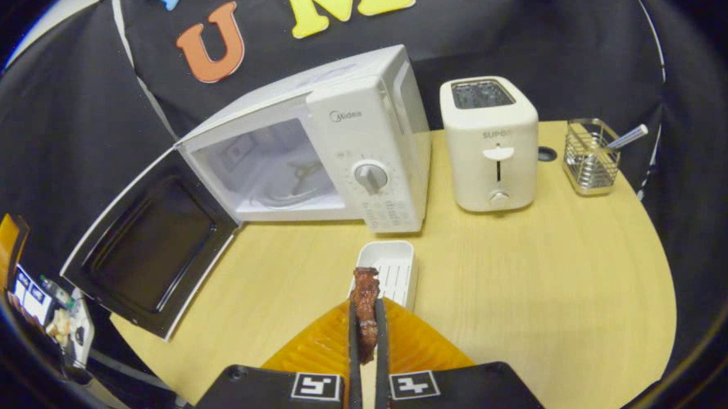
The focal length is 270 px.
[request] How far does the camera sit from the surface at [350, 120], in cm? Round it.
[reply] 26 centimeters
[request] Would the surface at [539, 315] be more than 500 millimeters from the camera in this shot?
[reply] no
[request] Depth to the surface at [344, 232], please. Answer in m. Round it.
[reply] 0.44 meters
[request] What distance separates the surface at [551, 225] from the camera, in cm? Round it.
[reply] 31 centimeters
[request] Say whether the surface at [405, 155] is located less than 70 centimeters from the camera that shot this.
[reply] yes
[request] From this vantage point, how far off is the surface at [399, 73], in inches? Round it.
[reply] 13 inches
